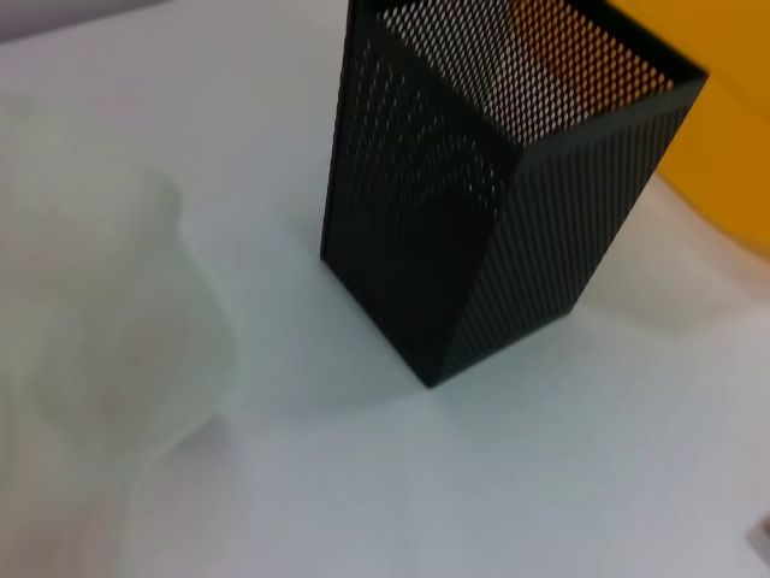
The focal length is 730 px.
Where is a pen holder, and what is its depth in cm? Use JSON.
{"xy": [493, 181], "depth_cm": 18.1}
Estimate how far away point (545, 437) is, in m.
0.25
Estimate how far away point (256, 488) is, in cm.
22.1
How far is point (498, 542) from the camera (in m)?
0.22
